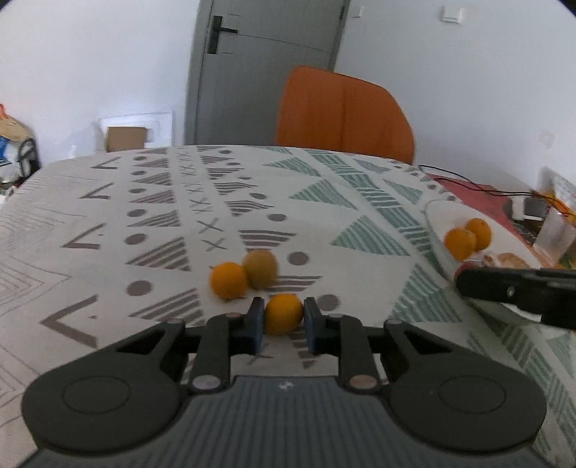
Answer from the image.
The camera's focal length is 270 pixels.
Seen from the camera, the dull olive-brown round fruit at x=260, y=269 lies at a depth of 0.179 metres.
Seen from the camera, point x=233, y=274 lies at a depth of 0.167 metres.
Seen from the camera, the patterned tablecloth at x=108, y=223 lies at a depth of 0.203 metres.
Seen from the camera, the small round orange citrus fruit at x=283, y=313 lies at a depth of 0.140 metres.
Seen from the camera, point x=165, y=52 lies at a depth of 1.074 metres.
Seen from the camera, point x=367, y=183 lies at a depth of 0.375 metres.
